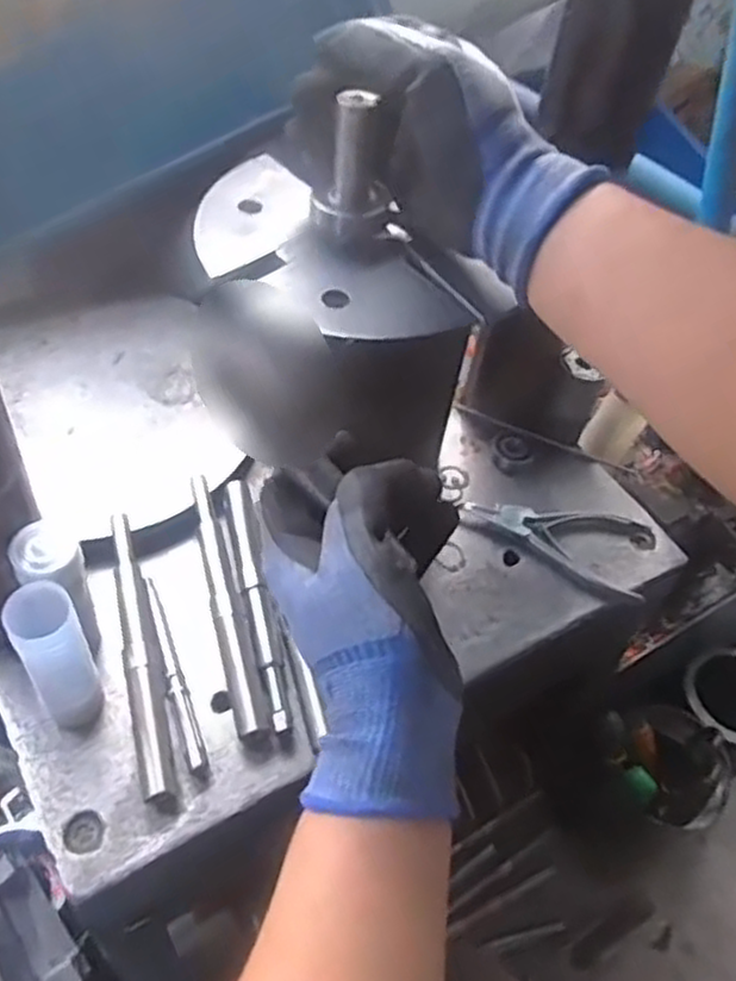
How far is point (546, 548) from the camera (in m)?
0.577
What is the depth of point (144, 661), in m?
0.483
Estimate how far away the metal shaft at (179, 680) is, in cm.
49.8
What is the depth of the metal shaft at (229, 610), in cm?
51.9
